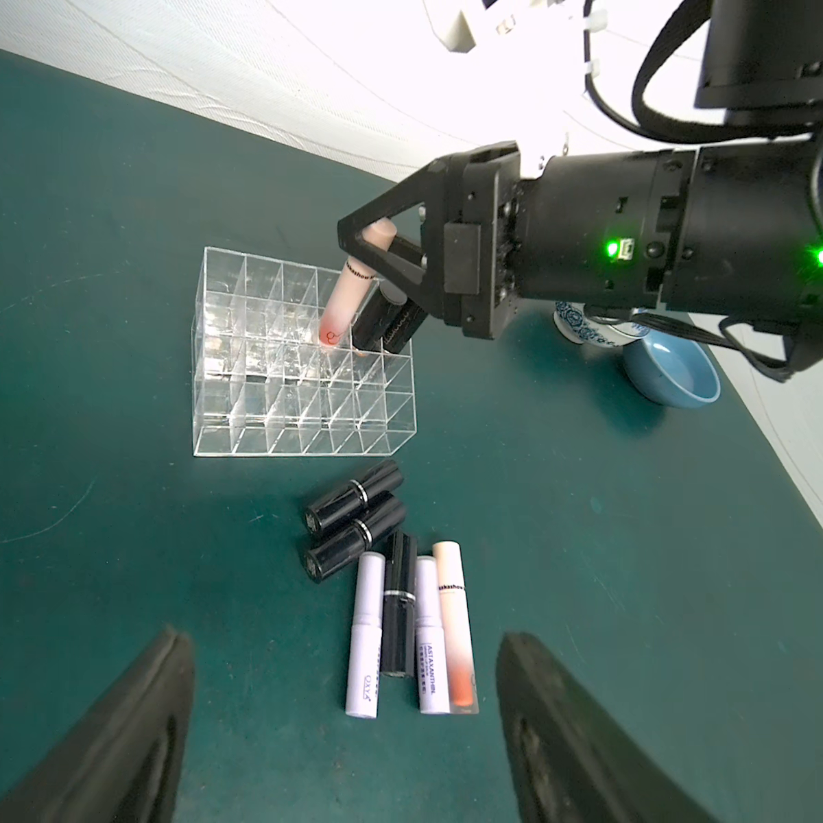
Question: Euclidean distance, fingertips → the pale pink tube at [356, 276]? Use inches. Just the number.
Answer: 7.7

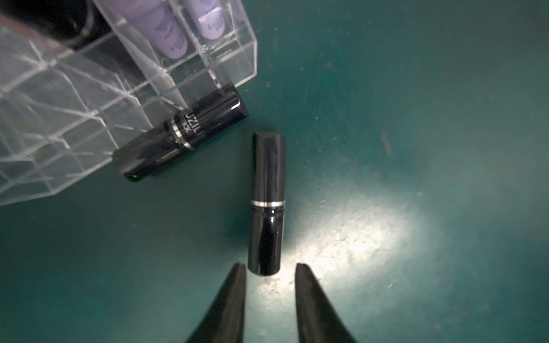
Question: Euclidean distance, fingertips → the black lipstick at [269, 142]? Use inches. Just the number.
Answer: 2.5

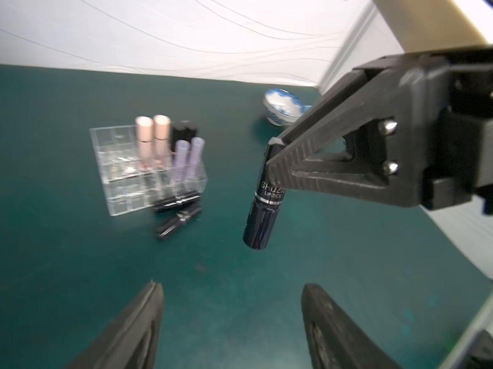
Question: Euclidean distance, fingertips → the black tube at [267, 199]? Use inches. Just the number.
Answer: 2.2

